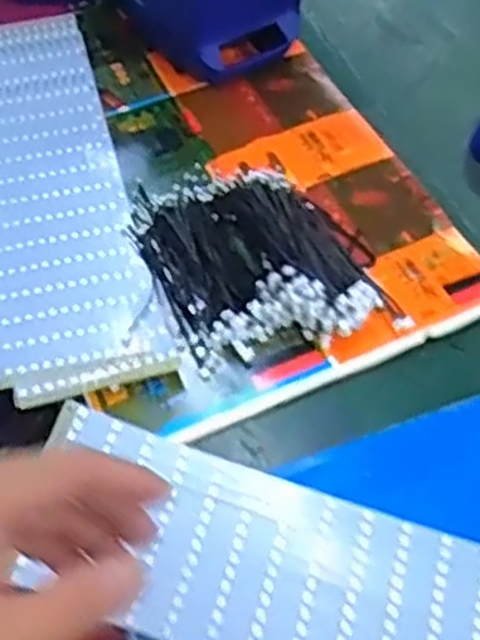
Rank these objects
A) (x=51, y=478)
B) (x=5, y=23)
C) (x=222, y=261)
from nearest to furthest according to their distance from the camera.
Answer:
(x=51, y=478)
(x=222, y=261)
(x=5, y=23)

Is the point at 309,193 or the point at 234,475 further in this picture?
the point at 309,193

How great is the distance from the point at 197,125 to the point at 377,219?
8.03 inches

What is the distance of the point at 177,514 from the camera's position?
1.958 ft

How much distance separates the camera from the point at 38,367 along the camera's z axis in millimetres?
643

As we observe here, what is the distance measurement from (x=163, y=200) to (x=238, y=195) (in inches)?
2.75

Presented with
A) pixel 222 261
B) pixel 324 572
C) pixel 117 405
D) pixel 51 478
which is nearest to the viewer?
pixel 51 478

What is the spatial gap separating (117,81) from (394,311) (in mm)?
381

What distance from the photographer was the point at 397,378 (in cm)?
65.8

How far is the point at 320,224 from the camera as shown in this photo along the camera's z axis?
73.5cm

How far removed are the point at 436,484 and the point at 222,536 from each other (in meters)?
0.165

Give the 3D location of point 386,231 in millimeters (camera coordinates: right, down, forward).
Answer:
(132, -81, 745)

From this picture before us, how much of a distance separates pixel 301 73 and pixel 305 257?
26.6cm

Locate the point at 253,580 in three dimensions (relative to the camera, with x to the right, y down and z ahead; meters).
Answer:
(0.009, 0.179, 0.581)

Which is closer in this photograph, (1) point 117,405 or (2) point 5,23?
(1) point 117,405

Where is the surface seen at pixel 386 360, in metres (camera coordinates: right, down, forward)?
(0.117, 0.032, 0.669)

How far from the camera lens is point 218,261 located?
72.1cm

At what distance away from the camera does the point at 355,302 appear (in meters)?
0.659

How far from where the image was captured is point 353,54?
86.4cm

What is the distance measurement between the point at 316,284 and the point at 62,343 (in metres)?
0.213

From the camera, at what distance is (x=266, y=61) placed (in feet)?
2.760

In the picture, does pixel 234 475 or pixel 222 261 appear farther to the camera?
pixel 222 261

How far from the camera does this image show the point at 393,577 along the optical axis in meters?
0.583
